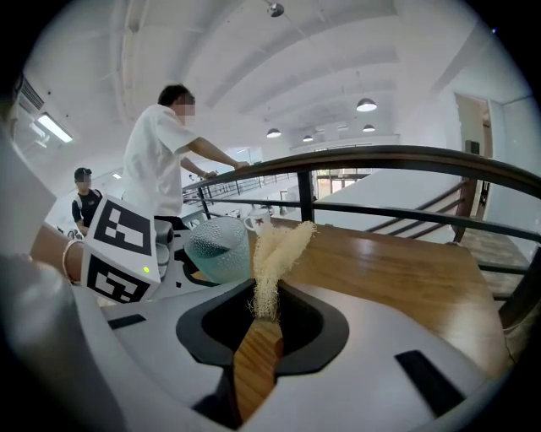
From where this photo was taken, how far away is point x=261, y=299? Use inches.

3.6 inches

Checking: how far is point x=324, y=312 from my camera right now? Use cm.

5.5 centimetres

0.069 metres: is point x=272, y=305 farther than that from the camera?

yes

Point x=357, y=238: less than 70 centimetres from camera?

yes

